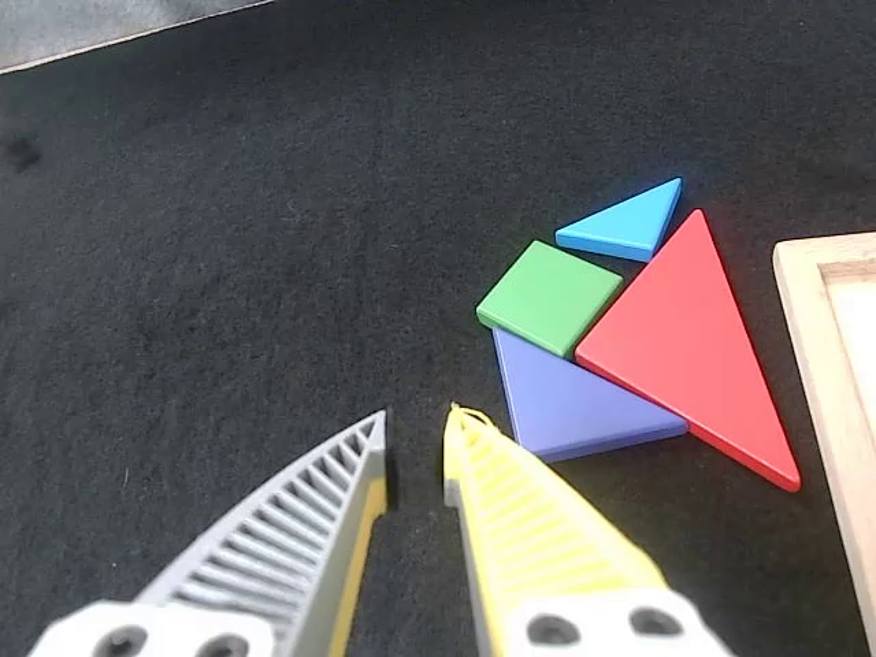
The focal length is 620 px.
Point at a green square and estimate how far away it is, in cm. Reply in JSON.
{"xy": [552, 293], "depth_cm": 20.4}
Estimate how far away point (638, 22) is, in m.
0.28
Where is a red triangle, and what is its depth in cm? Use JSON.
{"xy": [671, 341], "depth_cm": 18.7}
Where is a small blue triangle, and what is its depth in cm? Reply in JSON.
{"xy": [627, 229], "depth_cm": 21.4}
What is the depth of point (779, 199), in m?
0.21
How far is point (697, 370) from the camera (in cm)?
18.0
